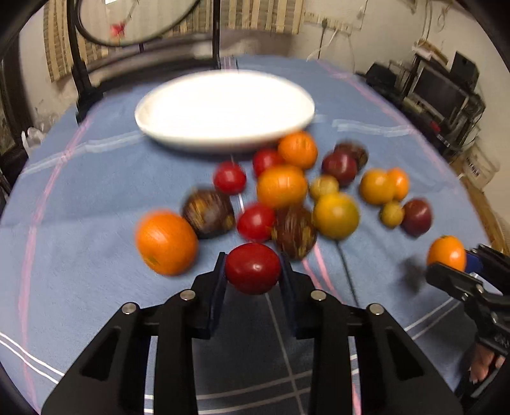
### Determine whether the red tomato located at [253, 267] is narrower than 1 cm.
no

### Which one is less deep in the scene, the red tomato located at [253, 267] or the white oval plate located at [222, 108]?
the red tomato

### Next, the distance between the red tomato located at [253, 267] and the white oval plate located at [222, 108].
Looks like 25.9 cm.

